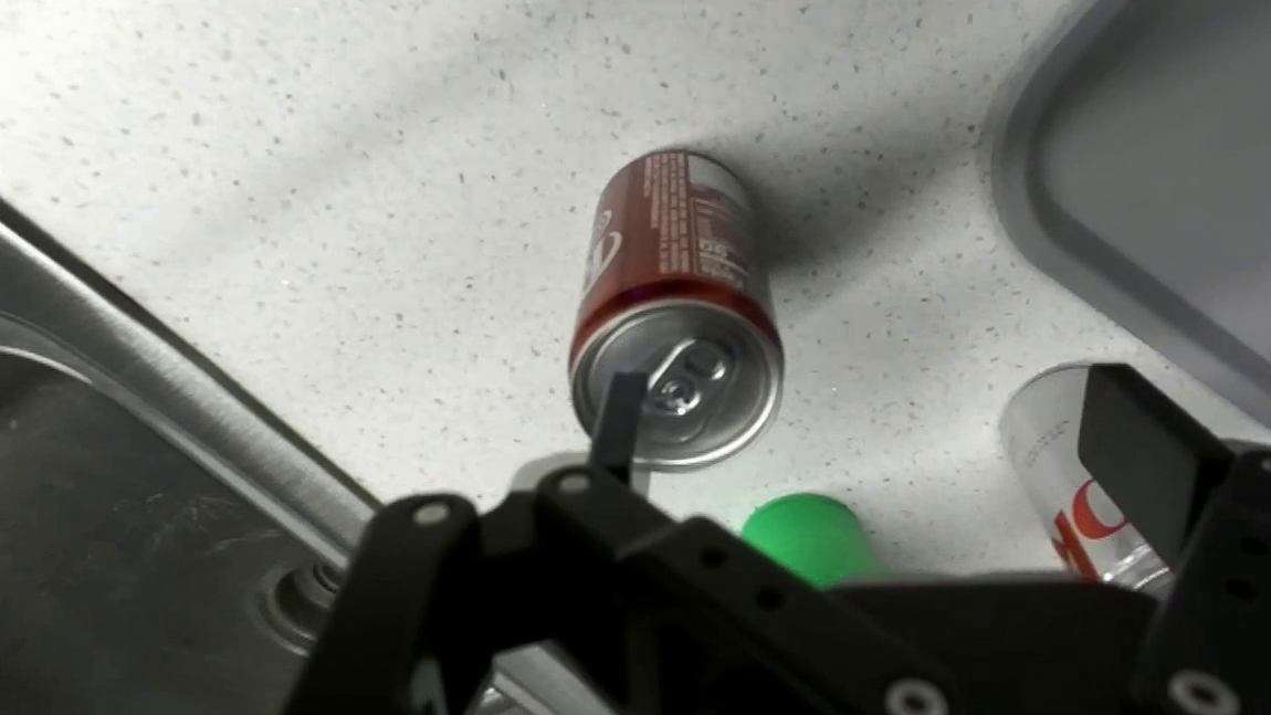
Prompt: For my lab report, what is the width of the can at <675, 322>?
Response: That'd be about 49 millimeters.

